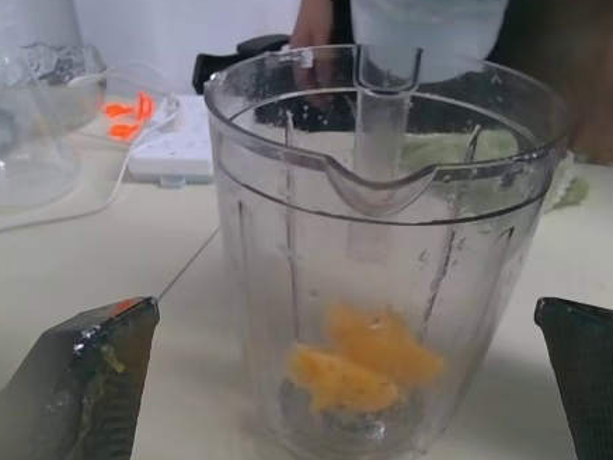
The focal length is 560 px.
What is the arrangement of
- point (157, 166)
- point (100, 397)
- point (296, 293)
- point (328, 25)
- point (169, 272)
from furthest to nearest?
point (328, 25)
point (157, 166)
point (169, 272)
point (296, 293)
point (100, 397)

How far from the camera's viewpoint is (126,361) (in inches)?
3.07

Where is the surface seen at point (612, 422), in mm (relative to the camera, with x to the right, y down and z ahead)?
(43, 27, 77)

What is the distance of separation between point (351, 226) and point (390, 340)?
5.6cm

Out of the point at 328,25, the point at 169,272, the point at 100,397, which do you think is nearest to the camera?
the point at 100,397

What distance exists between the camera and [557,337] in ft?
0.30

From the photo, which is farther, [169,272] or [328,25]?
[328,25]

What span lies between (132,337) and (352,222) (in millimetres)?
95

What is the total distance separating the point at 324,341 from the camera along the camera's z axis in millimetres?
206

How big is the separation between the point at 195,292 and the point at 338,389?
191 mm

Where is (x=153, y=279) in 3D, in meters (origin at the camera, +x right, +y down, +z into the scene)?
(-0.111, 0.036, 0.397)

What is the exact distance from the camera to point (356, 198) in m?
0.16

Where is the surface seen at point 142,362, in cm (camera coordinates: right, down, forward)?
(-2.6, 2.1, 8.6)

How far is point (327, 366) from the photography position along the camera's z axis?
21.4cm

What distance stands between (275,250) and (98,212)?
13.24 inches

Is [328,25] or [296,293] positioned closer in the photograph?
[296,293]

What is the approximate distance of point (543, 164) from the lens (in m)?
0.17

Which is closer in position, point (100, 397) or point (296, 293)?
point (100, 397)

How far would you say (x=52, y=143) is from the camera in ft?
1.87

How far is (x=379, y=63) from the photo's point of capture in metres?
0.25

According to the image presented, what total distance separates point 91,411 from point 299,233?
11.7 cm

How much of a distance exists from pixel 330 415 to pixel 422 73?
153 millimetres

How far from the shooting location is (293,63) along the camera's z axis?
0.802 ft
